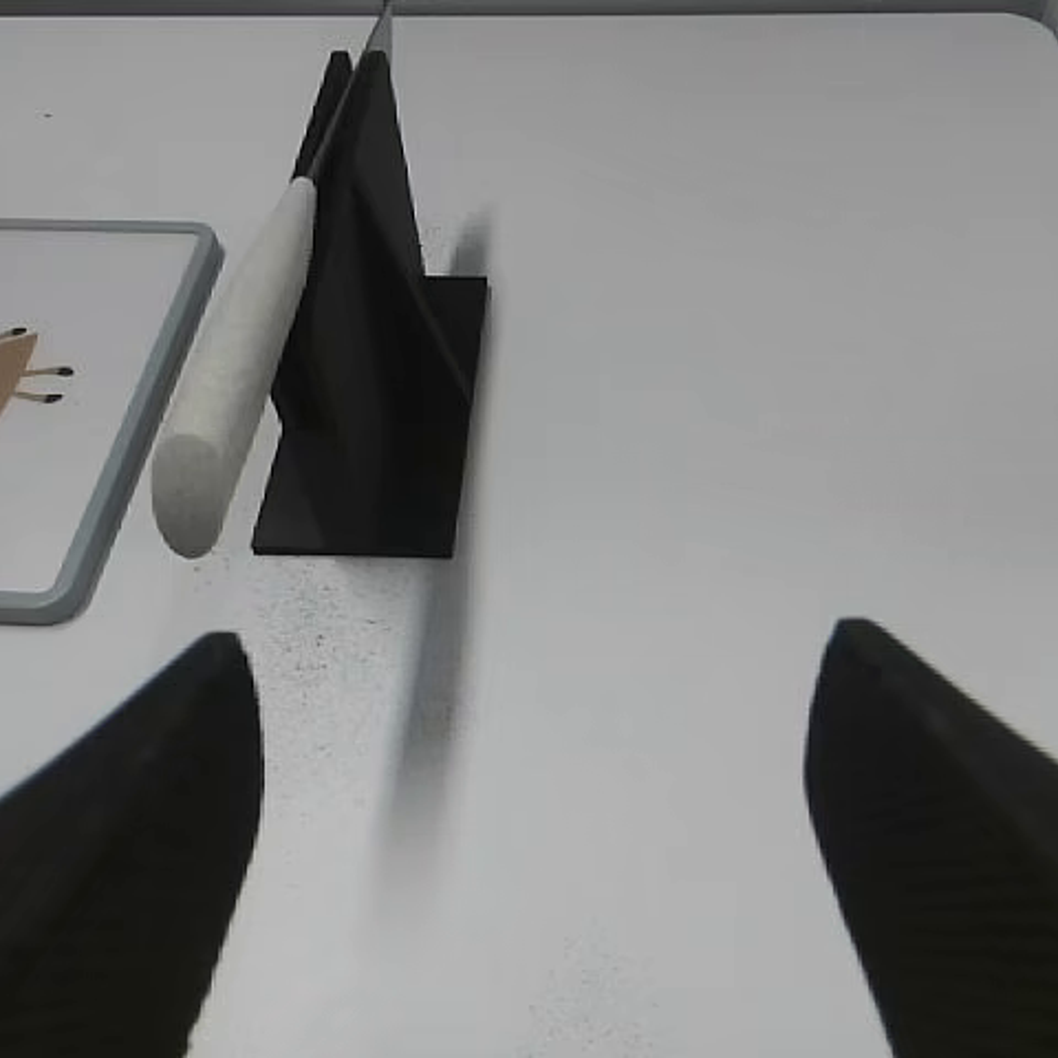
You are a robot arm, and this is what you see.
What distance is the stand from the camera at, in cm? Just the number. 39.6
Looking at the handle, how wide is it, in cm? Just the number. 2.2
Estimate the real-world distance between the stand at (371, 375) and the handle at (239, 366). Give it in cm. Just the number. 12.1
